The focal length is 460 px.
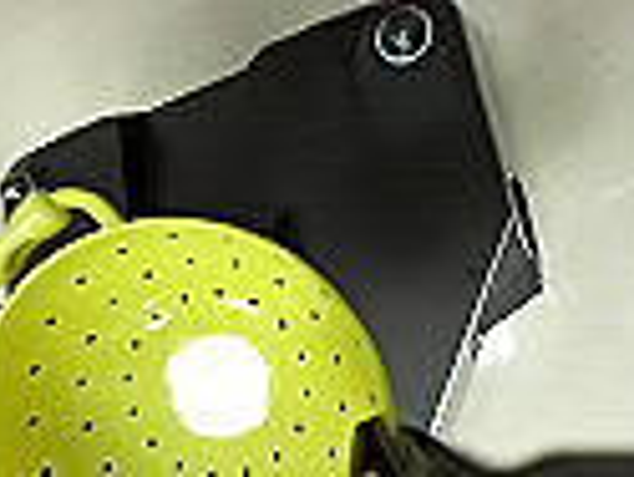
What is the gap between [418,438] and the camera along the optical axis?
4.51 inches

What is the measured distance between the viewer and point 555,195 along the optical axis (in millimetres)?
657

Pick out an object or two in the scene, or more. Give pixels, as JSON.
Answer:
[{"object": "perforated yellow-green plastic colander", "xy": [180, 367]}]

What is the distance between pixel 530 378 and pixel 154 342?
25.79 inches

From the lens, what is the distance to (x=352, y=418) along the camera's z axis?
0.153 m

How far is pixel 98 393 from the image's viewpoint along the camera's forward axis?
15.2 cm

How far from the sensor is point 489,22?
26.89 inches

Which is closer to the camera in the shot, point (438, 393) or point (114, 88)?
point (438, 393)

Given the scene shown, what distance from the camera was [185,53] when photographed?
872 mm

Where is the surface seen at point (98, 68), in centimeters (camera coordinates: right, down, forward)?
(-44.6, -34.9, 93.9)

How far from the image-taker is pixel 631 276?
0.630 meters

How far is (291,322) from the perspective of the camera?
0.153 metres

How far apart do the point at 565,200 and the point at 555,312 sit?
0.530 ft

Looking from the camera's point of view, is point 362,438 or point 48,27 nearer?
point 362,438

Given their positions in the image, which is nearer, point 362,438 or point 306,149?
point 362,438

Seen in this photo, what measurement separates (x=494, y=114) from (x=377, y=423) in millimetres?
392

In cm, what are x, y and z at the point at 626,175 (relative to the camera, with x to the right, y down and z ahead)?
(42.7, -8.8, 63.0)

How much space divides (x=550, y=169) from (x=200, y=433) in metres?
0.646
